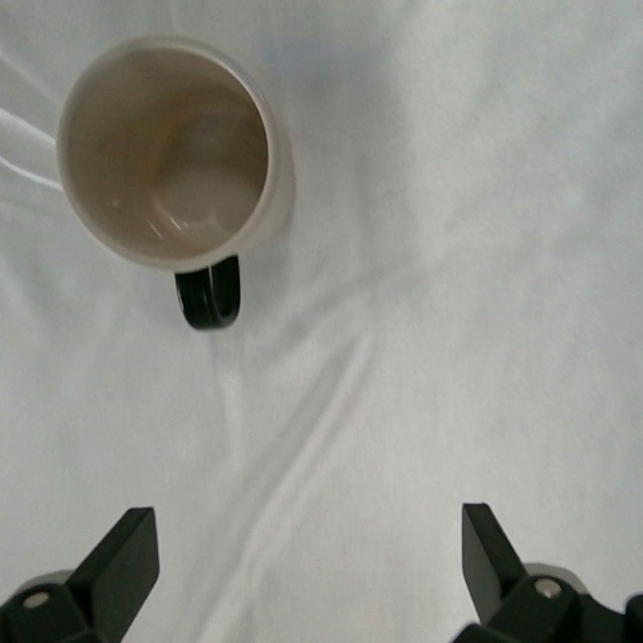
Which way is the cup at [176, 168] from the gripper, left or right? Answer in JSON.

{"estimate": "left"}

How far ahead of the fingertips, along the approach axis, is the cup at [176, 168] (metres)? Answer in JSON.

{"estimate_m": 0.137}

